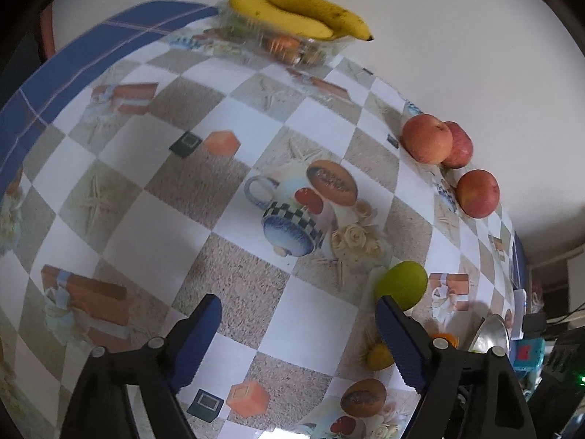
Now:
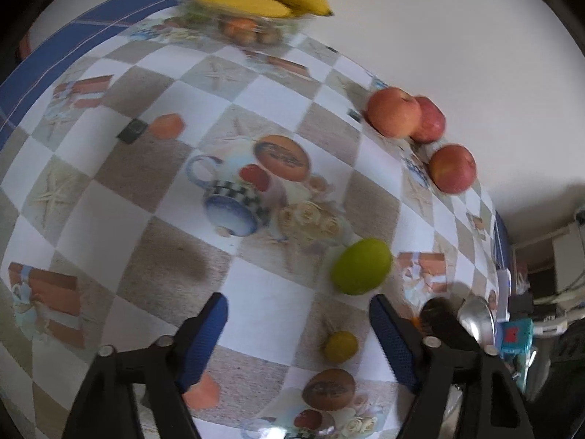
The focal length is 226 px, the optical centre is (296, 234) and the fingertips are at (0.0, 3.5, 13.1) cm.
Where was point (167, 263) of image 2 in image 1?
[225, 279]
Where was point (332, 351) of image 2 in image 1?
[370, 362]
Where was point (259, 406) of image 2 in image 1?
[303, 413]
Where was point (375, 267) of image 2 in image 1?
[412, 288]
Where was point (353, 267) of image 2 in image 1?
[393, 287]
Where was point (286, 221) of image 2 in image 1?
[336, 243]
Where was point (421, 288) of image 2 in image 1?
[447, 307]
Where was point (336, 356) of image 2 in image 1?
[373, 368]
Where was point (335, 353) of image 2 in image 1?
[372, 364]
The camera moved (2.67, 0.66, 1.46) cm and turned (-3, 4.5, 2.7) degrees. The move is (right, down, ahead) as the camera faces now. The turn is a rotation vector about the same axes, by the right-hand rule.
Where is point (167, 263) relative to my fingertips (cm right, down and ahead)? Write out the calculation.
Same point in image 1: (225, 279)
Lens distortion: too large to triangulate
Estimated depth ~ 13.1 cm
Right of the camera ~ -8.6 cm
Down from the camera ~ 1.9 cm
Offset = (right, down, depth) - fingertips = (-8.6, 1.9, 13.1) - (0.0, 3.5, 13.1) = (-8.6, -1.6, 0.0) cm
Between the fingers? no
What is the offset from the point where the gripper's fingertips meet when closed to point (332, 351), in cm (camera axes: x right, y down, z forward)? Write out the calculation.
Same point in image 1: (370, 362)
Lens distortion: too large to triangulate
Estimated depth ~ 14.9 cm
Right of the camera ~ 2.6 cm
Down from the camera ~ 8.6 cm
Offset = (right, down, depth) - fingertips = (2.6, 8.6, 14.9) - (0.0, 3.5, 13.1) = (2.6, 5.1, 1.8) cm
Between the fingers? no
